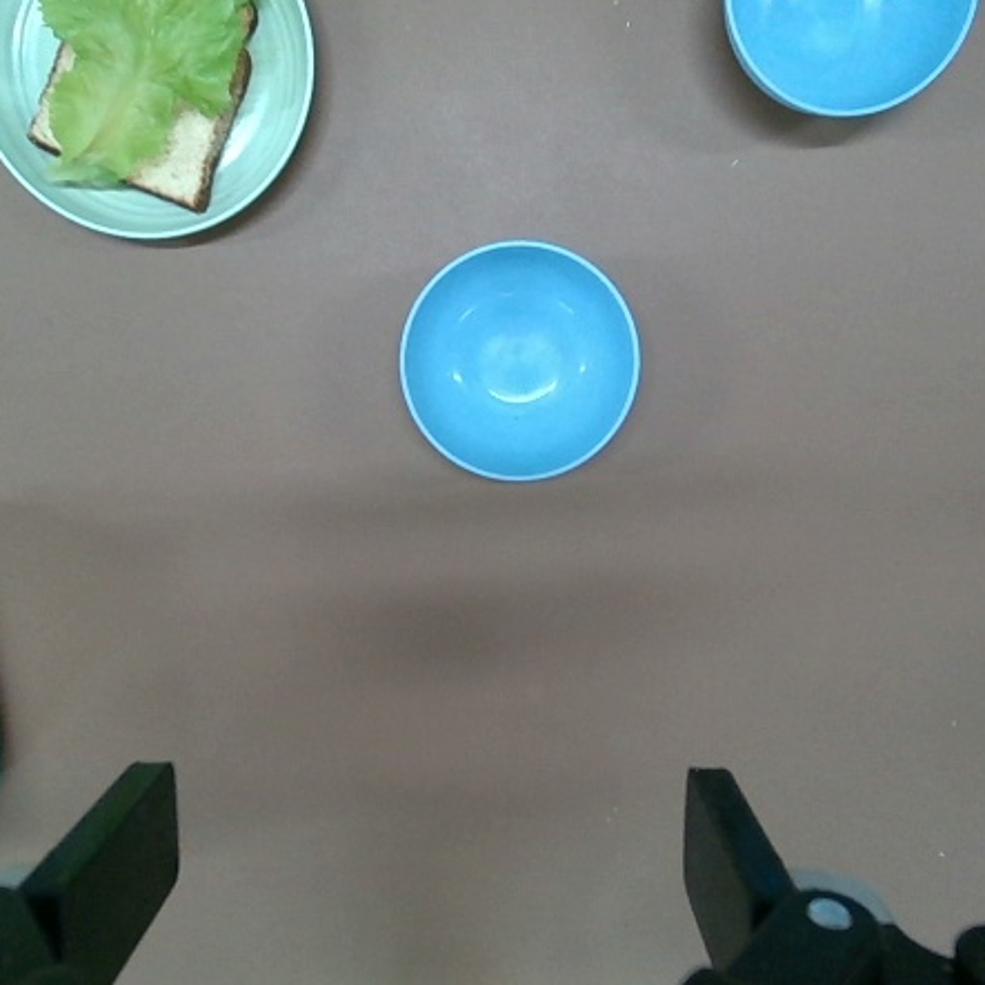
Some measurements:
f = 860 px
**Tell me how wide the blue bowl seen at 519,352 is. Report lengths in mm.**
137 mm

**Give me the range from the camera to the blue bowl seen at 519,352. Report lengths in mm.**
524 mm

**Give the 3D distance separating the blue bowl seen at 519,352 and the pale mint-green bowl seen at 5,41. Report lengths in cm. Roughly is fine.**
35 cm

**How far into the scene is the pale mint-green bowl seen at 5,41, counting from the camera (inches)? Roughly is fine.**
20 in

